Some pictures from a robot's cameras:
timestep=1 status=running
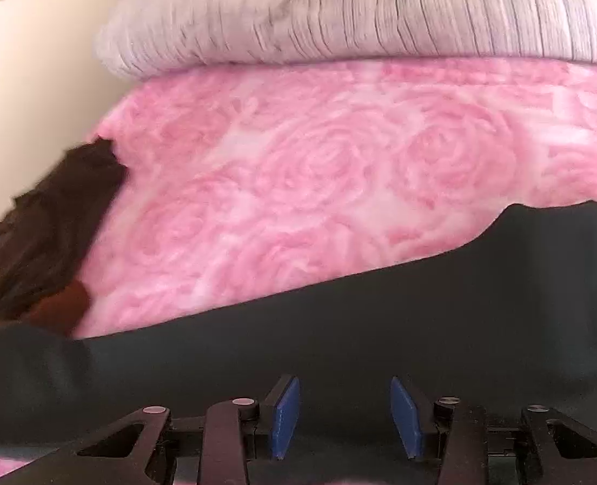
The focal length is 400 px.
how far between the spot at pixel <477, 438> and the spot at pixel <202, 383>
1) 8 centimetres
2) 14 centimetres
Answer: 2
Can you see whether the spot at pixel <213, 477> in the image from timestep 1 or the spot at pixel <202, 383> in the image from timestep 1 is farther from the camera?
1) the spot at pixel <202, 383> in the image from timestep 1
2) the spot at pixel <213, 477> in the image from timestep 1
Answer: 1
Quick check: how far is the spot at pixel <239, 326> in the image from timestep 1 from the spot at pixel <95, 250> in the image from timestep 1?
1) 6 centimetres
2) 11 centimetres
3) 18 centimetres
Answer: 3
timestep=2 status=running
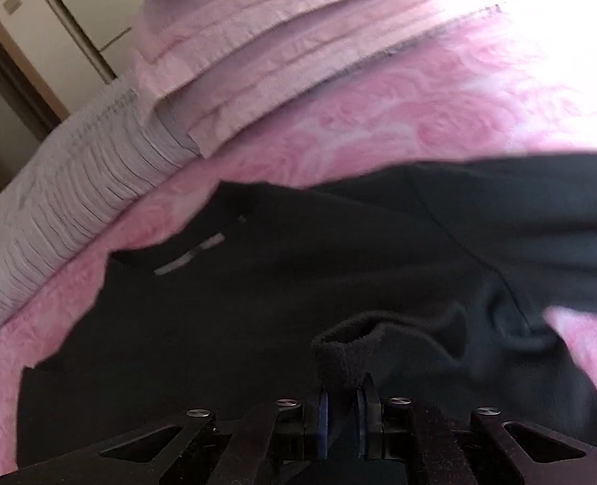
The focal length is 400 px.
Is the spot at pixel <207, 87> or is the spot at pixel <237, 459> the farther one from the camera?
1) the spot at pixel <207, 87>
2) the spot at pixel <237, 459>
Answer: 1
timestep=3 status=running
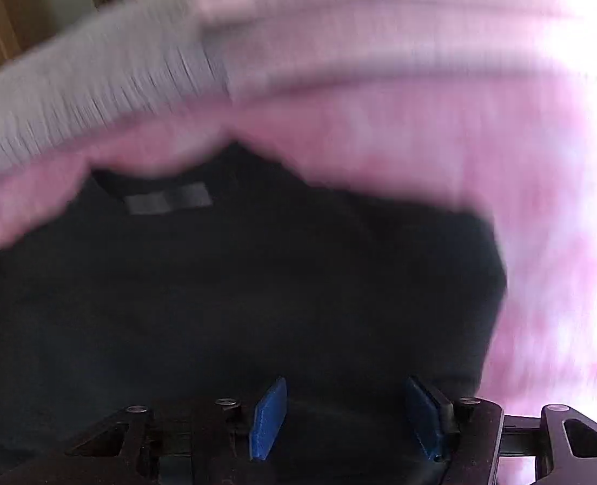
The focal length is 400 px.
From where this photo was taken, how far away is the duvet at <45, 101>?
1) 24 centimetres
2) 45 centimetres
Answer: 2
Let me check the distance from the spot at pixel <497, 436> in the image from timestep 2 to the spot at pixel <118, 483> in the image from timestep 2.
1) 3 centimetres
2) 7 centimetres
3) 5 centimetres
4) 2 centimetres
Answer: 2
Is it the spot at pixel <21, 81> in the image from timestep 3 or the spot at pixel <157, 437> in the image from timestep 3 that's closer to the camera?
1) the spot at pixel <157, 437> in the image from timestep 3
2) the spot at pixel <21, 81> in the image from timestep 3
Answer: 1
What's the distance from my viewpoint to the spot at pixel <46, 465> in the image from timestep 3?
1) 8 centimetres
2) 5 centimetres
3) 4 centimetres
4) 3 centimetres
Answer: 2
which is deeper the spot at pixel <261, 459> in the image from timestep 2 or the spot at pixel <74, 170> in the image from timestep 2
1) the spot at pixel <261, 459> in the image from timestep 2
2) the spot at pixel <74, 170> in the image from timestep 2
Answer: 2
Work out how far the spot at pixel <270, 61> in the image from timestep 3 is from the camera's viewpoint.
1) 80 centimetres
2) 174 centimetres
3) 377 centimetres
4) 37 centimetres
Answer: 4
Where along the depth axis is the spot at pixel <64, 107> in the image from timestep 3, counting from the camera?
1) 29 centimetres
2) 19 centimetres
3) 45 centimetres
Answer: 3
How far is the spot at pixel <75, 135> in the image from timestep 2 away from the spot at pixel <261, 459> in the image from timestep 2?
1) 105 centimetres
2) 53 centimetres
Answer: 2
